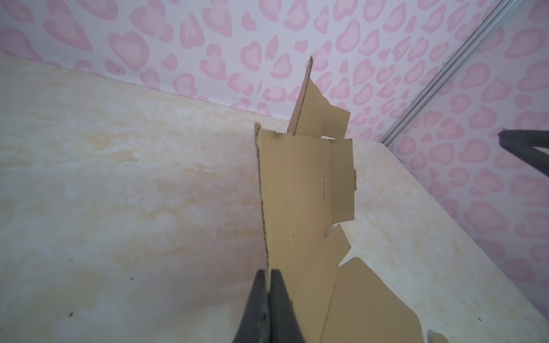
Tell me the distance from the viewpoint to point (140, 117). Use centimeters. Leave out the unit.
36.8
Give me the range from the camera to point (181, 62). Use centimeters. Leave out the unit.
45.6
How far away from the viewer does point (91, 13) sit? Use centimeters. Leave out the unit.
36.5
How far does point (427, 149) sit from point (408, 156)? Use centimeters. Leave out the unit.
6.7
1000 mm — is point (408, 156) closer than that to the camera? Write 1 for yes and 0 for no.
1
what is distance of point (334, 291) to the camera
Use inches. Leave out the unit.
10.7
